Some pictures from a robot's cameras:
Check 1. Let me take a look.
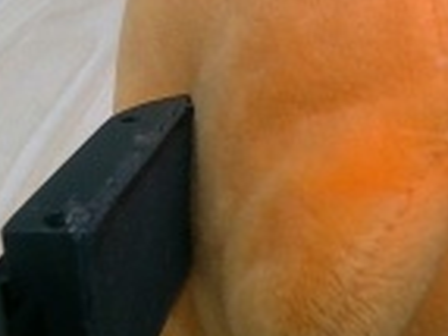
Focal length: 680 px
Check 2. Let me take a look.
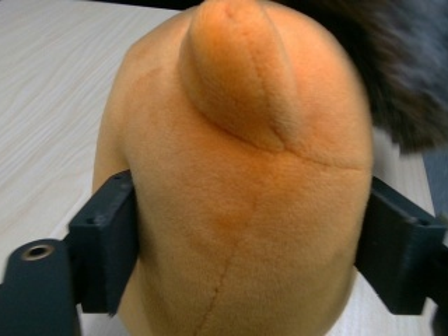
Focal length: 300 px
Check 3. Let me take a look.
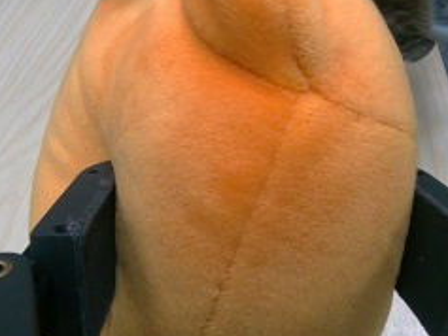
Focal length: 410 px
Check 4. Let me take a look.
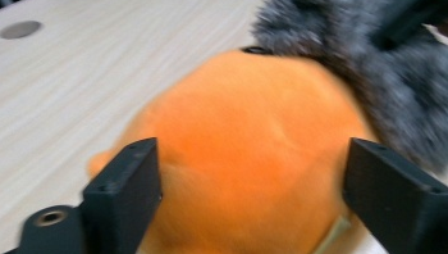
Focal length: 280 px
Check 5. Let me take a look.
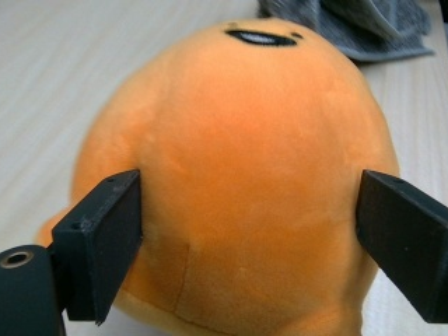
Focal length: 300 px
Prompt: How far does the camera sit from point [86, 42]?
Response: 30.6 cm.

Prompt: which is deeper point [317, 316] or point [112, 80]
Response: Point [112, 80].

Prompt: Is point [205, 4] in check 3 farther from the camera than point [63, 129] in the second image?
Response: No.

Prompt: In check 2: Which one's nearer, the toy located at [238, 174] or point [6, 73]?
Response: The toy located at [238, 174].

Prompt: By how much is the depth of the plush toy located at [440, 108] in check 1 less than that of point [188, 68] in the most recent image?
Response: 2.8 cm.

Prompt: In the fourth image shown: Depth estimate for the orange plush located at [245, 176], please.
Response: 10.1 cm.

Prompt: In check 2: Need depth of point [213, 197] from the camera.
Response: 6.8 cm.

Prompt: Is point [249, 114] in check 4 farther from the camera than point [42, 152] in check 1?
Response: No.

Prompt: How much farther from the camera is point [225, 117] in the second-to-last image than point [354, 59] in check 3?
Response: 4.0 cm.

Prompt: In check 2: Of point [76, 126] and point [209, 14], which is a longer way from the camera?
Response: Point [76, 126].

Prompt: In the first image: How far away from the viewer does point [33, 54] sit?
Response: 22.6 cm.

